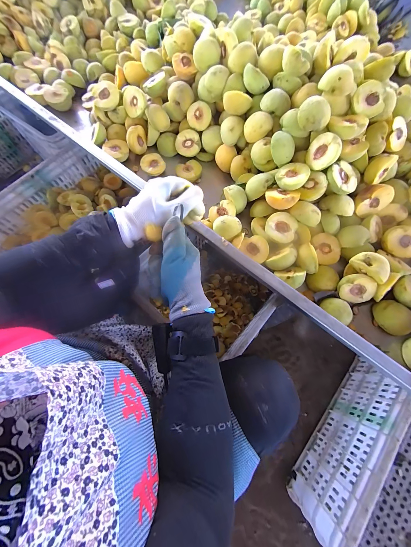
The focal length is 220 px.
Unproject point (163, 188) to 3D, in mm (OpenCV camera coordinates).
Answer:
(-62, -126, 319)

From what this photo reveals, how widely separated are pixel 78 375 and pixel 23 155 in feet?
4.30

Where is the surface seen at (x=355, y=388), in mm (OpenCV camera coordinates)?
(467, 359, 668)

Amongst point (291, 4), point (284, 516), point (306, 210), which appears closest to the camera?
point (306, 210)

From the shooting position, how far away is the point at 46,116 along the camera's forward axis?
51.4 cm

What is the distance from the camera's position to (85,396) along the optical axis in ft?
0.54

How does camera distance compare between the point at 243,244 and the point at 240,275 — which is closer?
the point at 243,244

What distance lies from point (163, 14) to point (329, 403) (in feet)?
4.52

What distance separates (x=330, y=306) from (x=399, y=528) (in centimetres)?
76.8

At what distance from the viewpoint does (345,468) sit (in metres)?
0.51

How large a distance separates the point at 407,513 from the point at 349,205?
89.1 centimetres

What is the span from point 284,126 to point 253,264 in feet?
0.90

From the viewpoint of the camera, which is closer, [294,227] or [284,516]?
[294,227]

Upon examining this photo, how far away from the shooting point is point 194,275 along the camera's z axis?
0.983ft

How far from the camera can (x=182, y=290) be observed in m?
0.29

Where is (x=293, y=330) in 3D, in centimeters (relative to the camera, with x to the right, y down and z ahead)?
(32.1, 20.8, 78.7)

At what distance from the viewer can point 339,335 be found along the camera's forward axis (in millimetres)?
332

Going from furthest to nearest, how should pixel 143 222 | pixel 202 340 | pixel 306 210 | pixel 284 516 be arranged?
pixel 284 516 → pixel 306 210 → pixel 143 222 → pixel 202 340

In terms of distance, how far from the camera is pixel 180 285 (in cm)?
28.7

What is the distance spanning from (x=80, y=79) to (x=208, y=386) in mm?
865

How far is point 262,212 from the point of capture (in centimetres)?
43.6

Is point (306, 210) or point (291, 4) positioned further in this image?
point (291, 4)

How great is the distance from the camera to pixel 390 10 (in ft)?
2.24
